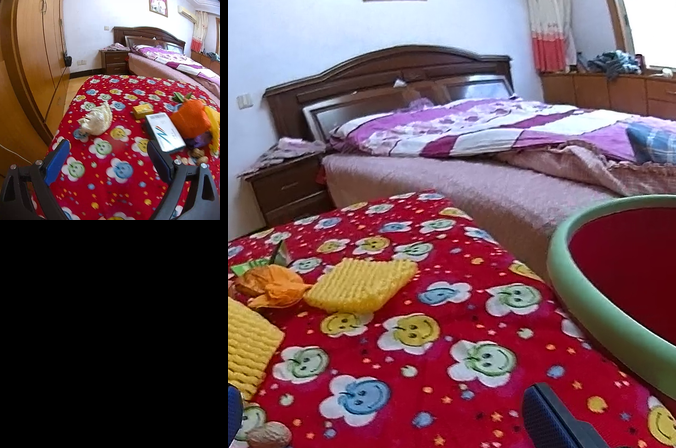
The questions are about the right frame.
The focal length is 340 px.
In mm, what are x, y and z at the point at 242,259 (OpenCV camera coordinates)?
(-267, 37, 373)

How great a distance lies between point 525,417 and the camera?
0.101 meters

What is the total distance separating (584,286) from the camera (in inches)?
7.47

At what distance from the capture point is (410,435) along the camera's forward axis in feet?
0.437

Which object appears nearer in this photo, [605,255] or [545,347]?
[545,347]

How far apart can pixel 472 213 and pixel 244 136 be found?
1.659 m

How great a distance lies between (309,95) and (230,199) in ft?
2.716

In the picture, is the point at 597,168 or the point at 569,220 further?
the point at 597,168

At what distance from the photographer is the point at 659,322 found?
1.114 feet

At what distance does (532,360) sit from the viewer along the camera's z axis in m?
0.171

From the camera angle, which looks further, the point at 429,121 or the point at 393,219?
the point at 429,121

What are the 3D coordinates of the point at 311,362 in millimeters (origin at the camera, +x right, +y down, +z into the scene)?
(-89, 87, 189)

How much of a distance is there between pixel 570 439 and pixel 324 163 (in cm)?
186.5

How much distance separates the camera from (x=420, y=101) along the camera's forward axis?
7.515 feet

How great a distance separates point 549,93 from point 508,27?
776 millimetres

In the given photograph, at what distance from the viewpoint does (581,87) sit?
114.98 inches

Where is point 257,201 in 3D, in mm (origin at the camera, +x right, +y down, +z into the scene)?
(-1017, -157, 1592)

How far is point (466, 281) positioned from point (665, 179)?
1.730 feet

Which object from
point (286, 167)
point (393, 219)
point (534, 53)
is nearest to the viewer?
point (393, 219)

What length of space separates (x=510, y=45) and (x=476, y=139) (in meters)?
2.363

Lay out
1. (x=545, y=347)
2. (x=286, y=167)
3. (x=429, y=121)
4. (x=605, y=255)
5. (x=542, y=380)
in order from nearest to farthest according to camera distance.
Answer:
(x=542, y=380) < (x=545, y=347) < (x=605, y=255) < (x=286, y=167) < (x=429, y=121)

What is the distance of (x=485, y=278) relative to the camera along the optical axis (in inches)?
9.88

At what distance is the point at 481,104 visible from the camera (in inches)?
90.88
